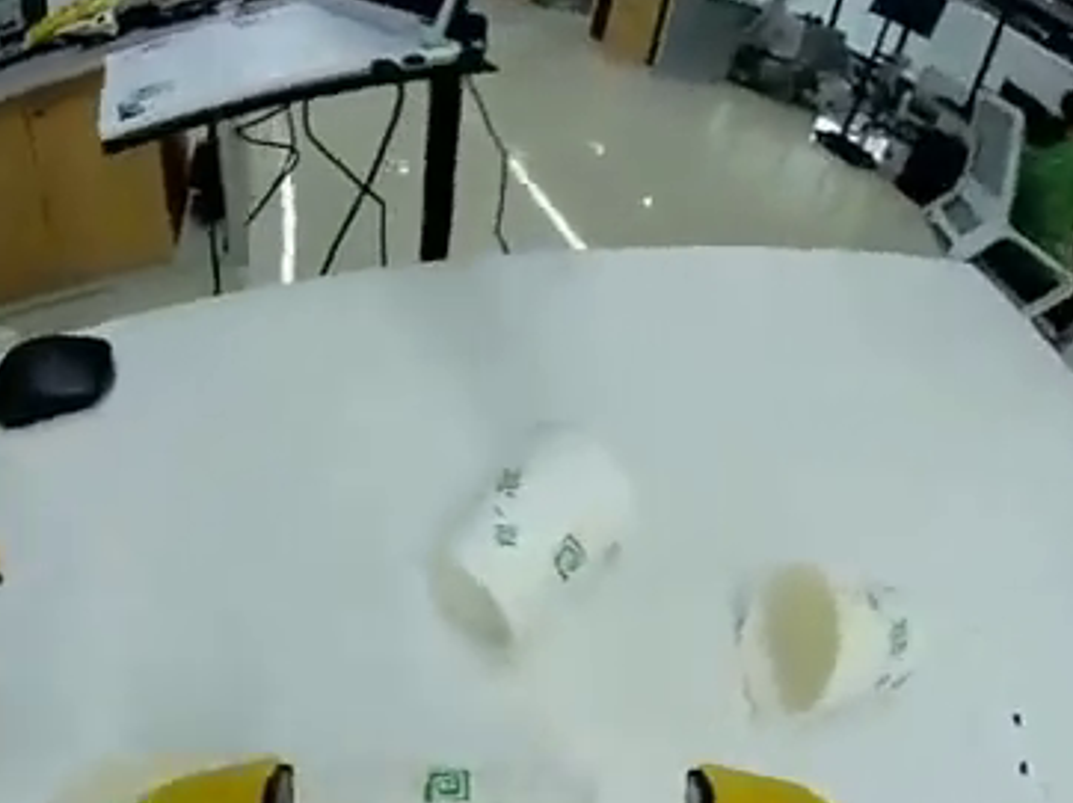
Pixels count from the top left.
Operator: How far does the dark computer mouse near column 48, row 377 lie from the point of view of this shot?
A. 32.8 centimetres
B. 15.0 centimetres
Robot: A
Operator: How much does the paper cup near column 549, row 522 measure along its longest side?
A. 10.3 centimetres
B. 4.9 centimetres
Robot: A
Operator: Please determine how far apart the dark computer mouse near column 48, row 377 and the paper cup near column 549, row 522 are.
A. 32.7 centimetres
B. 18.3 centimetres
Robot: A
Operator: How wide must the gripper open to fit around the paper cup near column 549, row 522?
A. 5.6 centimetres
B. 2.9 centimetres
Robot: A
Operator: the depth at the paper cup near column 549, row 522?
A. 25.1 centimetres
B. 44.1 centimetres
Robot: A
